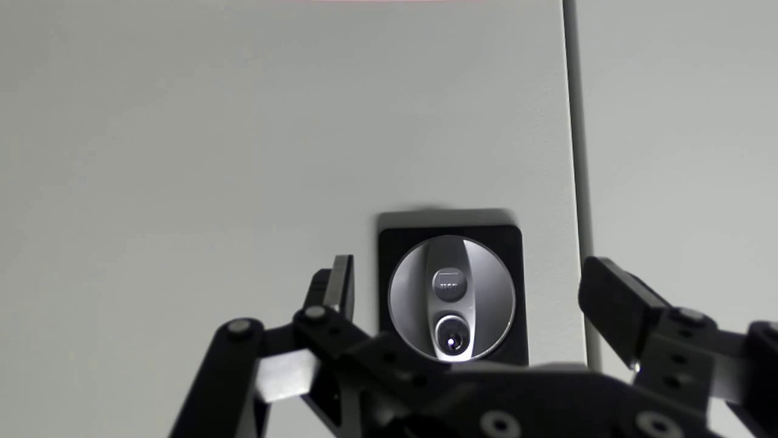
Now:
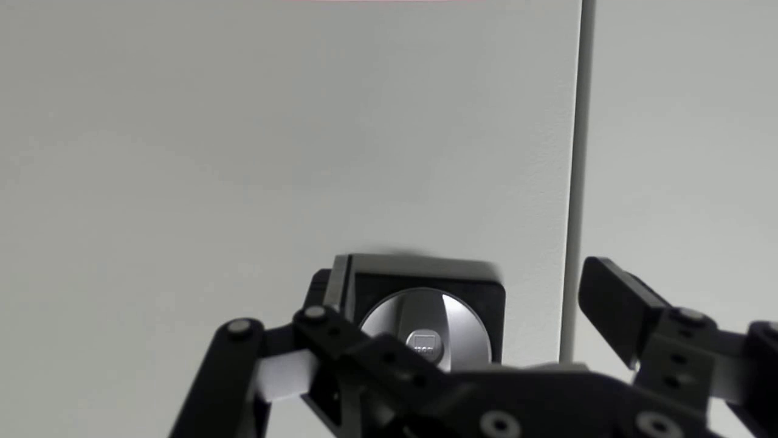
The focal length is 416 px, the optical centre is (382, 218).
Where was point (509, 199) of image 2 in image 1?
[516, 151]
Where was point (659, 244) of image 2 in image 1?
[670, 178]
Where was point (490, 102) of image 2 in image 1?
[490, 71]
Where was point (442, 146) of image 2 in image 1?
[452, 113]
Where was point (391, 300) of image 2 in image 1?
[418, 248]
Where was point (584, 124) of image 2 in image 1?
[579, 79]
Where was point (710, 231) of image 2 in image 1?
[721, 160]
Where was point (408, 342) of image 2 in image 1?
[434, 280]
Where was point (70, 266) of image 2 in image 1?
[162, 241]
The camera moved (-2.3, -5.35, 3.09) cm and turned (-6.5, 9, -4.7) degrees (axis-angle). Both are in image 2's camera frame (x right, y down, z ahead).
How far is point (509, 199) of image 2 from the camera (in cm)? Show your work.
Same point in image 1: (516, 151)
Lens distortion: small
Corrected for the turn = (516, 151) rotated by (6.5, -9, 4.7) degrees = (456, 114)
Shift in y = 114 - 199 = -85 px
Pixels from centre = 114 - 218 = -104 px
Depth = (focal length × move down - pixels from centre × move ahead) / shift = (416 × (-5.35) - (-104) × 3.09) / (-85) = (-2225.6 - (-321.36)) / (-85) = -1904.24 / (-85) = 22.4 cm
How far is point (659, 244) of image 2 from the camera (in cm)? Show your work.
Same point in image 1: (670, 178)
Lens distortion: small
Corrected for the turn = (670, 178) rotated by (6.5, -9, 4.7) degrees = (589, 155)
Shift in y = 155 - 244 = -89 px
Pixels from centre = 155 - 218 = -63 px
Depth = (focal length × move down - pixels from centre × move ahead) / shift = (416 × (-5.35) - (-63) × 3.09) / (-89) = (-2225.6 - (-194.67)) / (-89) = -2030.93 / (-89) = 22.8 cm
